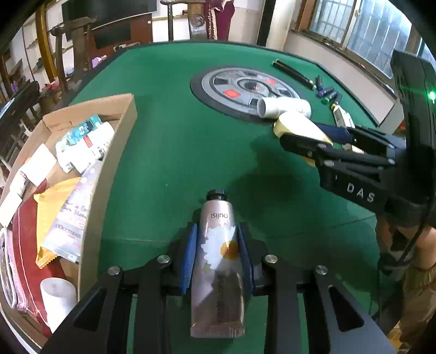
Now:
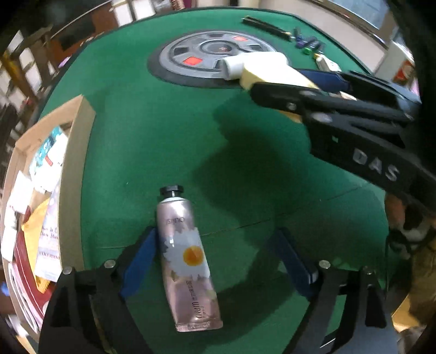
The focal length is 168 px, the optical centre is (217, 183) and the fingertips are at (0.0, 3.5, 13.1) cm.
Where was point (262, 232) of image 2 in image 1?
[281, 245]
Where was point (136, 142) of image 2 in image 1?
[177, 151]
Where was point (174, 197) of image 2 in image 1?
[220, 200]
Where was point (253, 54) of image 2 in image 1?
[282, 99]
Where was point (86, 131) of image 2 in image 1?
[128, 128]
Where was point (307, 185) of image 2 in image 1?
[319, 213]
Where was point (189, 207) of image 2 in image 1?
[231, 210]
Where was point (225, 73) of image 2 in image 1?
[260, 112]
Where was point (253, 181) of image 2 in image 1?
[275, 203]
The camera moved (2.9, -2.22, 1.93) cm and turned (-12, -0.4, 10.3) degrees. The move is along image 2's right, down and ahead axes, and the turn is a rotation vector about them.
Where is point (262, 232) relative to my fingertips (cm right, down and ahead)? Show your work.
In image 1: (281, 245)
Lens distortion: large, but it has little effect on this depth
Without the rotation = (281, 245) rotated by (12, 0.4, -10.3) degrees = (286, 196)
Disparity in y = 196 - 232 = -36 px
Pixels from centre = 196 - 183 = 13 px
Depth = (focal length * move down - pixels from centre * move ahead) / disparity = (168 * (-2.22) - 13 * 1.93) / (-36) = (-372.96 - 25.09) / (-36) = -398.05 / (-36) = 11.1 cm
Right of the camera ~ 3.2 cm
Down from the camera ~ 3.4 cm
Offset = (right, down, depth) - fingertips = (3.2, 3.4, 11.1) - (0.0, 3.5, 13.1) = (3.2, -0.1, -2.0) cm
If I closed now, would that point be between the fingertips? maybe
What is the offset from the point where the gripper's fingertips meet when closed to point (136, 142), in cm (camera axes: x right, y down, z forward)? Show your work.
In image 1: (177, 151)
Lens distortion: too large to triangulate
Estimated depth ~ 14.6 cm
Right of the camera ~ -7.8 cm
Down from the camera ~ -4.0 cm
Offset = (right, down, depth) - fingertips = (-7.8, -4.0, 14.6) - (0.0, 3.5, 13.1) = (-7.8, -7.5, 1.5) cm
If I closed now, would that point be between the fingertips? no
